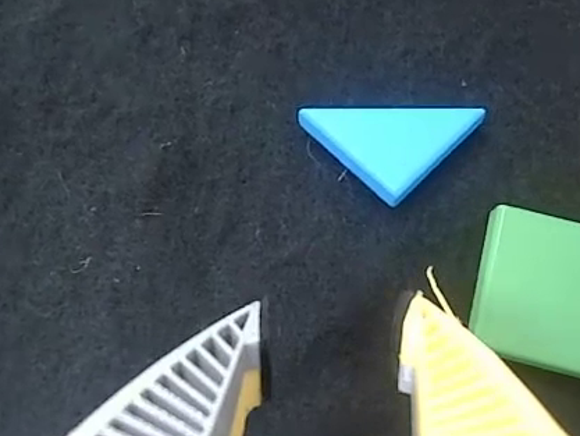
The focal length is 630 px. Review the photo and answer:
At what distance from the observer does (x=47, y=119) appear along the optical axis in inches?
6.89

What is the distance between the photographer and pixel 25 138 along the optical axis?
0.174 m

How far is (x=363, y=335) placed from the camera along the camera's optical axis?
154 mm

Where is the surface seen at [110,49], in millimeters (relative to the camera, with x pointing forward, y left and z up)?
(180, 51, 47)

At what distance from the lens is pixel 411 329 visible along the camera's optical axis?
124mm

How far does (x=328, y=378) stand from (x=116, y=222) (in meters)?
0.068

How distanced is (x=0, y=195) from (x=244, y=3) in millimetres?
85

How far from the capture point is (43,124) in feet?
0.573

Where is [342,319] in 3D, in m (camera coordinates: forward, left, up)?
(0.155, -0.013, -0.025)

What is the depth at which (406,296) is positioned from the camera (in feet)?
0.512

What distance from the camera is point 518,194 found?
6.37 inches

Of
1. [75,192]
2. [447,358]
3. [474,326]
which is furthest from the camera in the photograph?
[75,192]

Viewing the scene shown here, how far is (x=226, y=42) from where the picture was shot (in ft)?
0.587

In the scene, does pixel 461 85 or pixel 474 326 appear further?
pixel 461 85

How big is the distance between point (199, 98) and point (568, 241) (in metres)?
0.102

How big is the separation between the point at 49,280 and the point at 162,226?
3.1 centimetres

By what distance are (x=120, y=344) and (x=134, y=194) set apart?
39 mm

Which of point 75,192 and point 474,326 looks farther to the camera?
point 75,192

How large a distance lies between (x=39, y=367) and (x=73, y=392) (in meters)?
0.011

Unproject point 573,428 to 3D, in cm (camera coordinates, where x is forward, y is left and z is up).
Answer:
(14.7, -6.6, -4.9)

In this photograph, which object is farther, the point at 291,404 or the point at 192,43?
the point at 192,43

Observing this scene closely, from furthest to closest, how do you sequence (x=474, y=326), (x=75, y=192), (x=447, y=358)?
(x=75, y=192), (x=474, y=326), (x=447, y=358)

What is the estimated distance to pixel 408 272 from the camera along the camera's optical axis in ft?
0.518
